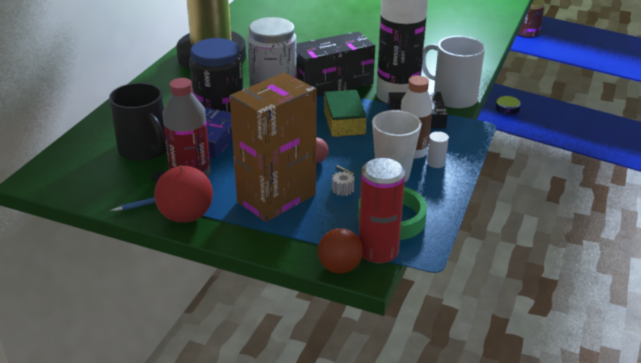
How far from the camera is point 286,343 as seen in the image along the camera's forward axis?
1927 millimetres

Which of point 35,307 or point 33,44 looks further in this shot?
point 35,307

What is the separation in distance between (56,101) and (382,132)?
594mm

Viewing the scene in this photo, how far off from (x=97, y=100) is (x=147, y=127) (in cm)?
32.4

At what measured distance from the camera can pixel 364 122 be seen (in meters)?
1.26

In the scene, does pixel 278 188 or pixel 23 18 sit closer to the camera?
pixel 278 188

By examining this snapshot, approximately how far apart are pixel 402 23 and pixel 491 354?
37.99 inches

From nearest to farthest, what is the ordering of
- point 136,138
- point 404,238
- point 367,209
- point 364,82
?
1. point 367,209
2. point 404,238
3. point 136,138
4. point 364,82

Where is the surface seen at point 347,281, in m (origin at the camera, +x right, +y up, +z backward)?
(0.034, -0.126, -0.996)

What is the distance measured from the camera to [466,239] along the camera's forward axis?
225.8 cm

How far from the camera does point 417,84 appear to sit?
116.1 cm

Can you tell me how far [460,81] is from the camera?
4.345ft

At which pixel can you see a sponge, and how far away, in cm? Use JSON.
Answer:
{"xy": [345, 113], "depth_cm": 126.1}

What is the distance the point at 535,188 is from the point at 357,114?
4.459ft

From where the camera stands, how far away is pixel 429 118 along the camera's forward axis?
3.912 ft

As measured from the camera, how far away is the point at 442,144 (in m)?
1.18

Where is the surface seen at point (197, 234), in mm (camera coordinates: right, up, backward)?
(-167, -71, -1071)

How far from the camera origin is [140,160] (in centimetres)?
121.5
